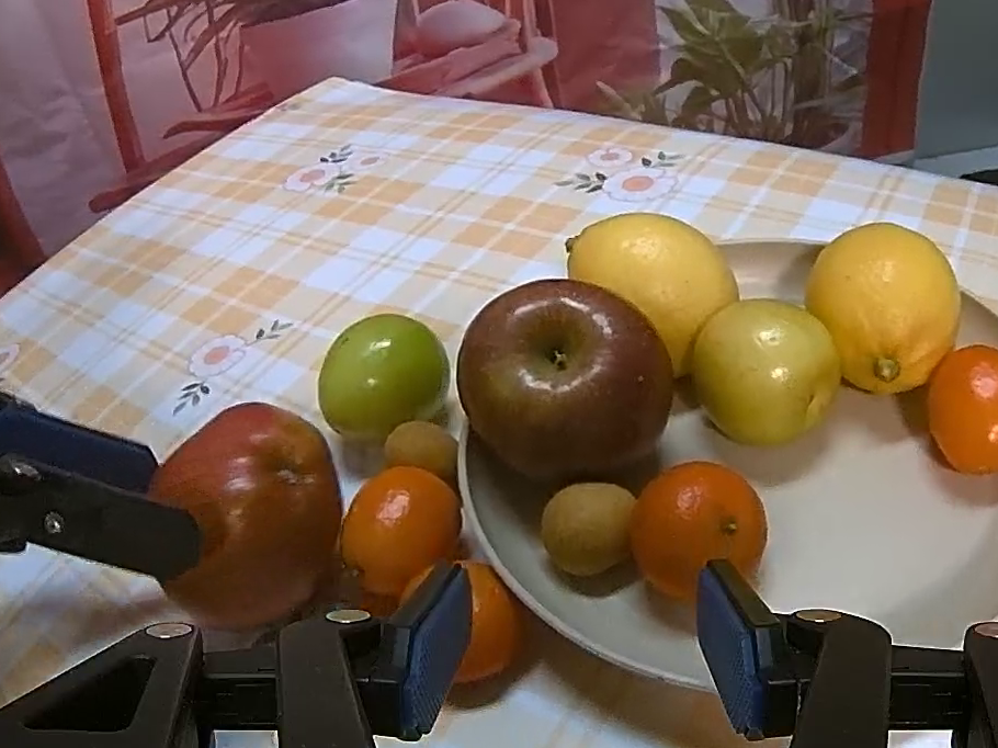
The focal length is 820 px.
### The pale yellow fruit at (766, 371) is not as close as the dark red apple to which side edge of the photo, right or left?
left

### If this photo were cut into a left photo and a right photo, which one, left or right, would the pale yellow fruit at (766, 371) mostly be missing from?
left

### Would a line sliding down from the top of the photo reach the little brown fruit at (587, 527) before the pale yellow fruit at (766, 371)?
no

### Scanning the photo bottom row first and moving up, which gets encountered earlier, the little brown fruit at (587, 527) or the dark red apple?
the little brown fruit

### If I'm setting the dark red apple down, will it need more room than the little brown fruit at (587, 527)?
yes

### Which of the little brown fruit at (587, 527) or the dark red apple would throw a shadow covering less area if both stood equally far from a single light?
the little brown fruit

